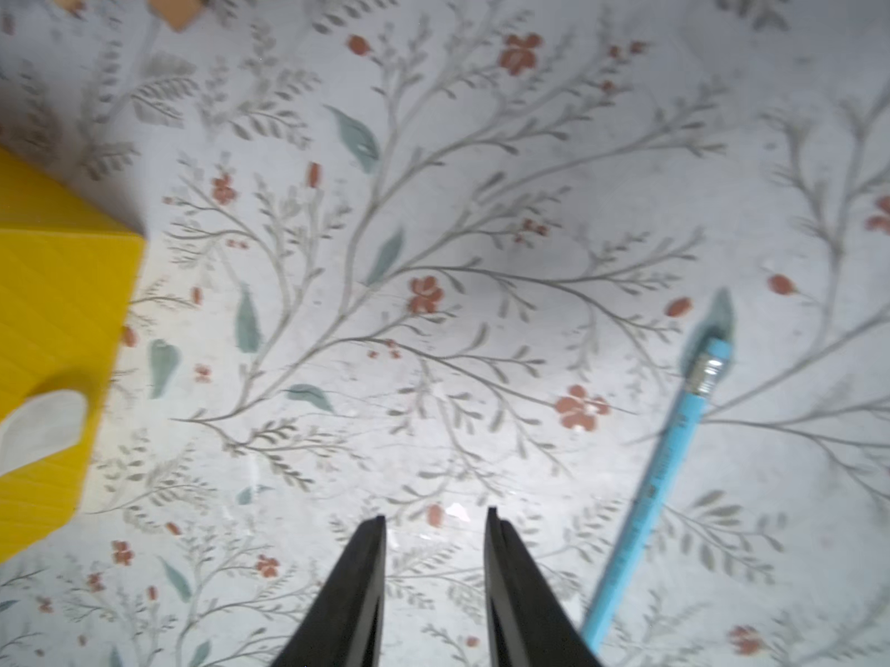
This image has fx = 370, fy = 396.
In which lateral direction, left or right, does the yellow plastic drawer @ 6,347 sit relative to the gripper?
left
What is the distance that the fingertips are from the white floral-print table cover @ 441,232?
10cm
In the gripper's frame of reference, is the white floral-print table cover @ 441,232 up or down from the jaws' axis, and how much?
5cm up
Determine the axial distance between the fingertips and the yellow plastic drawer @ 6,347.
7cm
